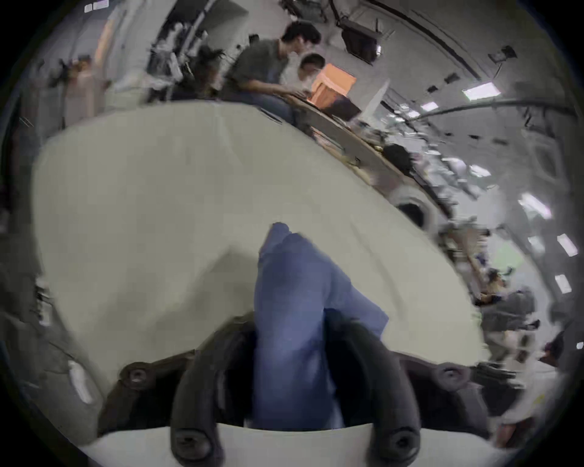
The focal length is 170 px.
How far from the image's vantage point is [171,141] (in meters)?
0.254

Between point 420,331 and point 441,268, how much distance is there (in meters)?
0.697

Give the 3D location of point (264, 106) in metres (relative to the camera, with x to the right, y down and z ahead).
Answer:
(-0.171, -0.793, 0.881)

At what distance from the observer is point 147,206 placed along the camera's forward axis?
165mm

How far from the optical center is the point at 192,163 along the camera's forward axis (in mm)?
249

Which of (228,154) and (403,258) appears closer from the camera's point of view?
(228,154)

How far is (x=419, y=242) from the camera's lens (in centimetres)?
74.0

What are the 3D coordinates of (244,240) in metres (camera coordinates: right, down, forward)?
(-0.061, 0.008, 0.215)

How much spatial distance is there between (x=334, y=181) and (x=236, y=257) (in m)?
0.465

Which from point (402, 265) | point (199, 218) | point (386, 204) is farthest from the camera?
point (386, 204)

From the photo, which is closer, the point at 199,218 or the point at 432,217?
the point at 199,218

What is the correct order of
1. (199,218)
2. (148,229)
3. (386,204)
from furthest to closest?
(386,204) > (199,218) > (148,229)

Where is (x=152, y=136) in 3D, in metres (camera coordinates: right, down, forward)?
(-0.277, -0.194, 0.233)

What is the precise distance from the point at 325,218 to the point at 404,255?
328 millimetres

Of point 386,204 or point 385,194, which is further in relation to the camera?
point 385,194

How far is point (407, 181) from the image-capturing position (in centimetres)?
110.1

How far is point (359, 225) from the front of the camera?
0.424 meters

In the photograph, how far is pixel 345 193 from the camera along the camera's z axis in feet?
1.718

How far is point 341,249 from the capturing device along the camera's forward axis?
308 millimetres

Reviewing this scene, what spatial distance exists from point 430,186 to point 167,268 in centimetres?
156.3

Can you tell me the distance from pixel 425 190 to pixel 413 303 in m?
1.171

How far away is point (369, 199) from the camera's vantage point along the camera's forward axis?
26.26 inches

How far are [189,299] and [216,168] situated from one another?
8.85 inches
